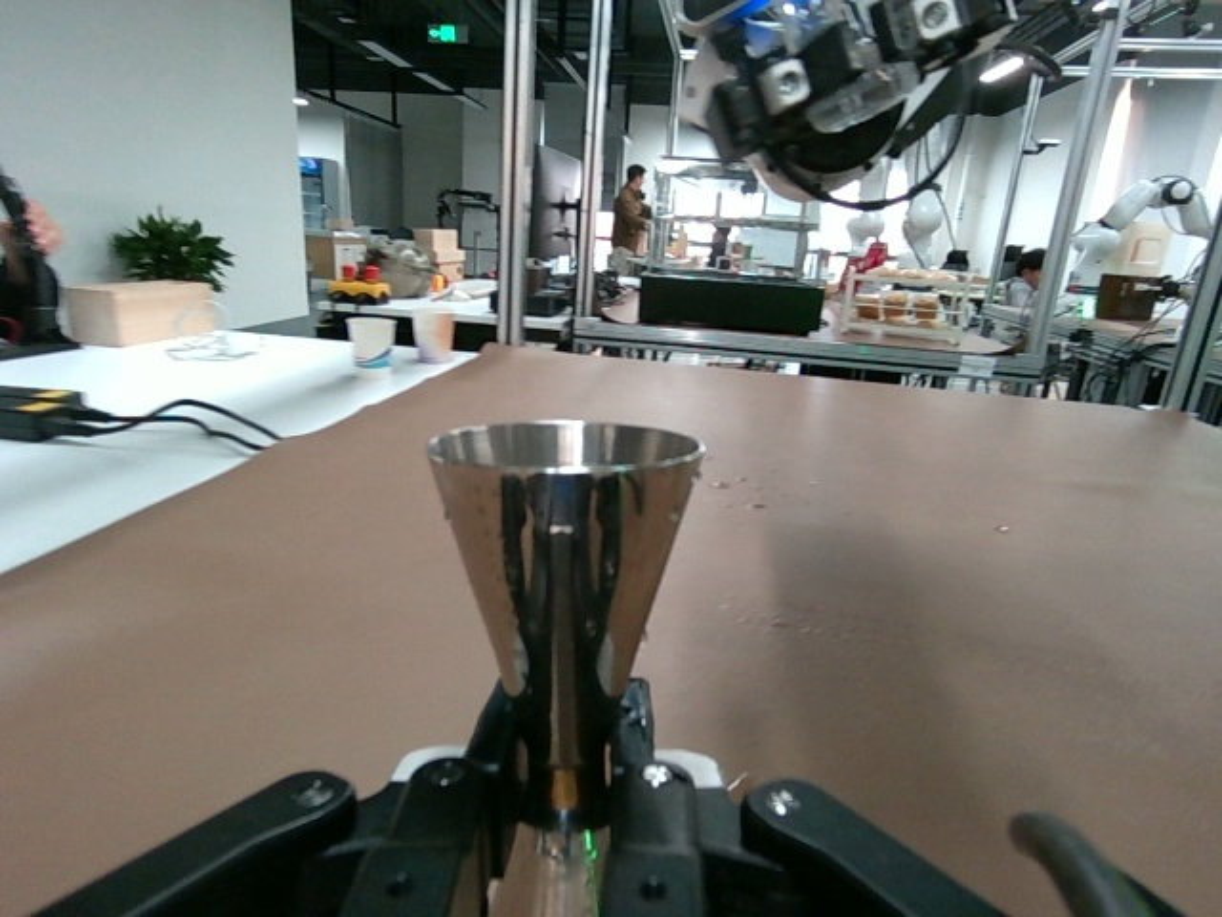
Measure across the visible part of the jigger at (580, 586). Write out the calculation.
Actual span ≈ 7.2 cm
Endpoints: (562, 421), (606, 818)
Span in pixels = √((606 - 562)² + (818 - 421)²) = 399 px
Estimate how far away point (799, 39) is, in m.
0.410
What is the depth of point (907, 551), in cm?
57.7
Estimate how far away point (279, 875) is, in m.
0.102
